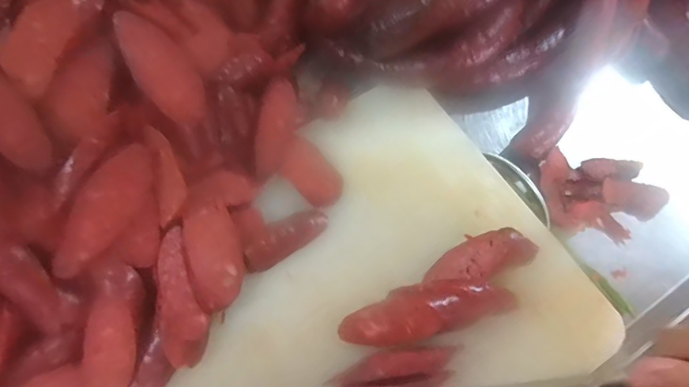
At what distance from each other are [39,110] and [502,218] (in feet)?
1.165

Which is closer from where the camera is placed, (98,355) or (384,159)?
(98,355)

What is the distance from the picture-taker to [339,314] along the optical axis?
356 mm

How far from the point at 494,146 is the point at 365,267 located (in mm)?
175

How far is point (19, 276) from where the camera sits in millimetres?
314

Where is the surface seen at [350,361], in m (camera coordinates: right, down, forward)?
(0.004, 0.124, 0.339)

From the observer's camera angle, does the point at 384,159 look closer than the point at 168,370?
No

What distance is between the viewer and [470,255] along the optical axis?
349mm

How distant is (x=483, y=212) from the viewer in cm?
38.5

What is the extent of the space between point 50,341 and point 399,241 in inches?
10.50

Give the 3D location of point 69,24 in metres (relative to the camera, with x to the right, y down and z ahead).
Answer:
(-0.194, -0.119, 0.325)

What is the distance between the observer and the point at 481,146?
437mm

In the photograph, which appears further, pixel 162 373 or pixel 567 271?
pixel 567 271

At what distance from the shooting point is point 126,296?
326 mm

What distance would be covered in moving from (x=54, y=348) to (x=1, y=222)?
0.095 metres

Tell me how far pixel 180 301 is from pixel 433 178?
0.224m

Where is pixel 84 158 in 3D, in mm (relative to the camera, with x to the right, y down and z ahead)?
(-178, -24, 316)

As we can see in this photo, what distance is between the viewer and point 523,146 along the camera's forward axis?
0.413 metres

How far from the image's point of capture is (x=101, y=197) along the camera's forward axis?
0.321 meters

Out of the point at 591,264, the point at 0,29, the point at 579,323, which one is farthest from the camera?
the point at 591,264

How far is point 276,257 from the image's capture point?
367 millimetres

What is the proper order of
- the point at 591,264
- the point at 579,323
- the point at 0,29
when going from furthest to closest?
1. the point at 591,264
2. the point at 579,323
3. the point at 0,29

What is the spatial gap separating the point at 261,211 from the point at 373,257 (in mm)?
99
